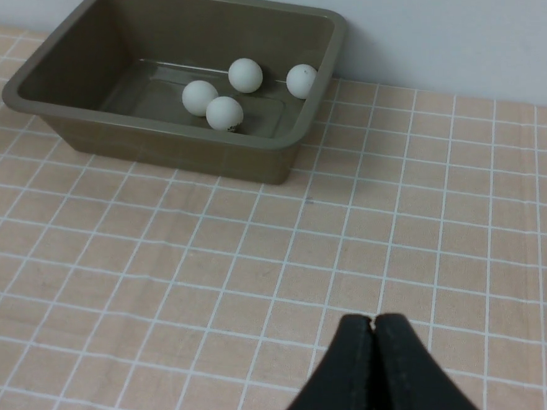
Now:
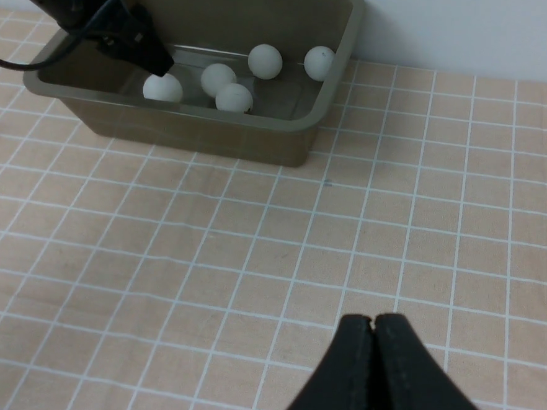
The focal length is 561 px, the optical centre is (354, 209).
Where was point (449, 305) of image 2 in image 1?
[429, 323]
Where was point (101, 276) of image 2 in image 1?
[79, 295]
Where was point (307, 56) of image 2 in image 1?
[290, 74]
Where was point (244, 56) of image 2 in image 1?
[225, 72]
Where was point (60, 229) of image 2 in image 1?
[37, 247]
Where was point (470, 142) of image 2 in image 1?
[450, 160]
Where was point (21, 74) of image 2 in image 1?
[0, 90]
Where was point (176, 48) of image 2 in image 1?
[158, 65]
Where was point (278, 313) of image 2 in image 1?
[258, 332]
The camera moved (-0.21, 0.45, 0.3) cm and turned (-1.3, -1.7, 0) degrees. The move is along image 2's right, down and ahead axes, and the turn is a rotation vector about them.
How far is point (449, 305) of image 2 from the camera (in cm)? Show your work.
Match in image 1: (429, 323)
Lens distortion: small
Corrected for the turn = (429, 323) rotated by (1.3, 1.7, 0) degrees = (446, 310)
Parallax in y = 310 - 305 = 5 px, too small to triangulate
Depth ≈ 49.1 cm
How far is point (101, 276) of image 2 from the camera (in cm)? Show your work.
Match in image 1: (79, 295)
Lens distortion: small
Corrected for the turn = (79, 295) rotated by (1.3, 1.7, 0) degrees = (100, 281)
Parallax in y = 281 - 276 = 5 px, too small to triangulate
Depth ≈ 51.3 cm
